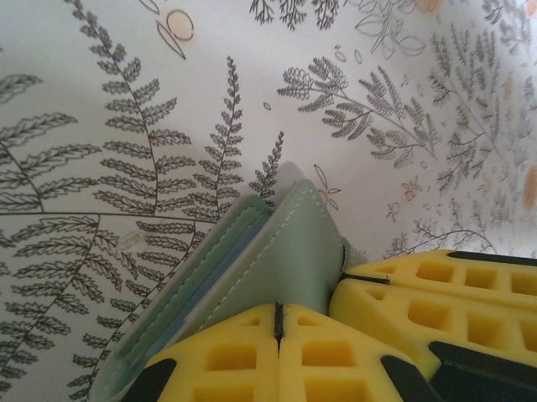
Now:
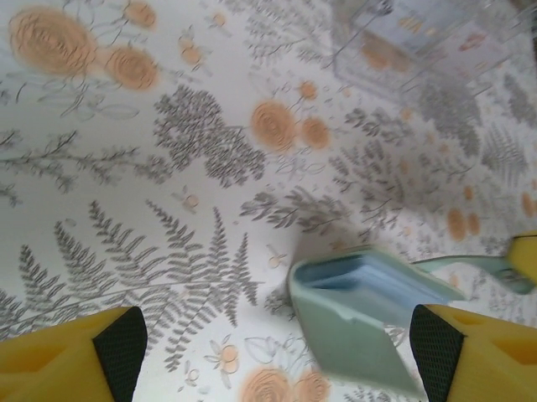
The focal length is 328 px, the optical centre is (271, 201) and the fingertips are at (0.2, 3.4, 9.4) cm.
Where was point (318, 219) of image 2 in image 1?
[396, 139]
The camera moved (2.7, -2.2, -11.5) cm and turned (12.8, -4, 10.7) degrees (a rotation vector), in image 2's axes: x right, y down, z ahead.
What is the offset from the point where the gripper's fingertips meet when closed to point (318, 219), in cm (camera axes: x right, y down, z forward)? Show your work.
Match in image 1: (396, 139)
Lens distortion: small
Corrected for the turn = (396, 139) rotated by (-12.8, 4, -10.7) degrees = (412, 188)
Shift in x = 412 - 318 = 94 px
Pixels from centre = 412 - 271 = 141 px
Depth = (focal length · move right - pixels from centre · move ahead) / shift = (328 · 2.7 - 141 · (-11.5)) / 94 = (885.6 - (-1621.5)) / 94 = 2507.1 / 94 = 26.7 cm
Right of the camera = (x - centre x) · depth / focal length = (318 - 271) · 26.7 / 328 = 3.8 cm
Down from the camera = (y - centre y) · depth / focal length = (219 - 201) · 26.7 / 328 = 1.5 cm
From the fingertips = (right, down, depth) - fingertips = (3.8, 1.5, 26.7) - (0.2, 3.4, 9.4) = (3.6, -1.9, 17.3) cm
Between the fingers? no
